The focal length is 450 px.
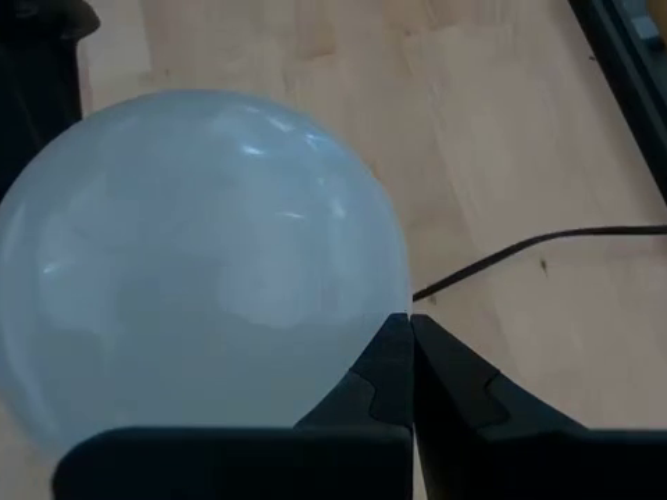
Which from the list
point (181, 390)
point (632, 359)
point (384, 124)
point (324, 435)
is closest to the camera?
point (324, 435)

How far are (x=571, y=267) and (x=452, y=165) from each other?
0.328 ft

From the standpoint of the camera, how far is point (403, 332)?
93mm

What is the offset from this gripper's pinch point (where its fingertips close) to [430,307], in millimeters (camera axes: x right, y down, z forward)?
(41, 16, 167)

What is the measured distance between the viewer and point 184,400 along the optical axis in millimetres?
109

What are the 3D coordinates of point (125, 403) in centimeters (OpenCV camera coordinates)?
(-4.8, 3.6, 10.9)

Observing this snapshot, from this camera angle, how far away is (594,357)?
258mm

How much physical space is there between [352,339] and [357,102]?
9.46 inches

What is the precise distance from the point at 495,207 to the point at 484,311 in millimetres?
69

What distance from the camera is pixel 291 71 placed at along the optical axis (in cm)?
32.8

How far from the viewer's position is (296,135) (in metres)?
0.118

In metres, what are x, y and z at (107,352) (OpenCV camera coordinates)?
(-0.053, 0.024, 0.110)

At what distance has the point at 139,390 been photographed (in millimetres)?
109

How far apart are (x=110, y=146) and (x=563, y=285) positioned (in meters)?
0.257

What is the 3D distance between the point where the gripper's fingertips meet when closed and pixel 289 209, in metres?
0.042

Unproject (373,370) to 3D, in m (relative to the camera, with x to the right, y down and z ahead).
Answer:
(0.007, 0.020, 0.075)

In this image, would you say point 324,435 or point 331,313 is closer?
point 324,435

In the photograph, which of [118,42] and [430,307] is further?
[118,42]

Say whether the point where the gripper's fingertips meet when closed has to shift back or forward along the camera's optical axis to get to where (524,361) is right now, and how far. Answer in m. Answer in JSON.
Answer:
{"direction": "forward", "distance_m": 0.154}

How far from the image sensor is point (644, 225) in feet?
0.901

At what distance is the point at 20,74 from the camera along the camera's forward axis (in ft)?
0.397

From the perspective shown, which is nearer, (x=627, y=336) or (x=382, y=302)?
(x=382, y=302)

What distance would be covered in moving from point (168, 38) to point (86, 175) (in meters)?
0.279

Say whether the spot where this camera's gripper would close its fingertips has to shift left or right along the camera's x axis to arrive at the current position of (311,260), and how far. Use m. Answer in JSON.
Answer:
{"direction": "left", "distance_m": 0.024}

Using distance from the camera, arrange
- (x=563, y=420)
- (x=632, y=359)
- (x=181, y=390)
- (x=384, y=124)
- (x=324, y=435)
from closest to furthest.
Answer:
(x=324, y=435)
(x=563, y=420)
(x=181, y=390)
(x=632, y=359)
(x=384, y=124)

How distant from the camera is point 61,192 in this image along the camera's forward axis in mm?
111

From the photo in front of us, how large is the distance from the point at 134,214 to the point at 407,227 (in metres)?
0.202
